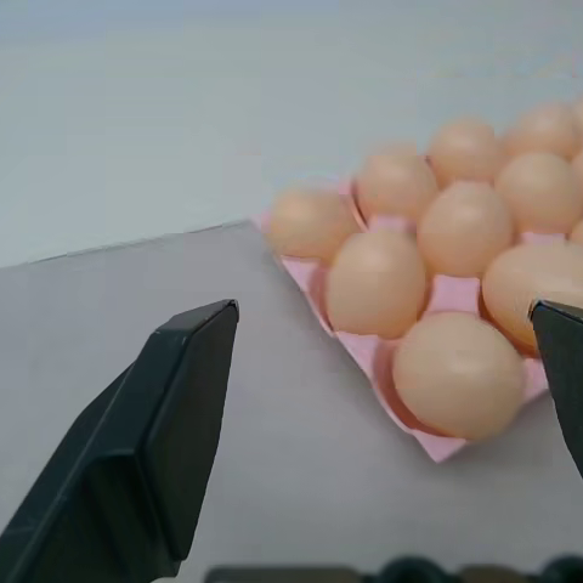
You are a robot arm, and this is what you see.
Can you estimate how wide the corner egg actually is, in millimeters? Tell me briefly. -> The corner egg has a width of 44 mm.
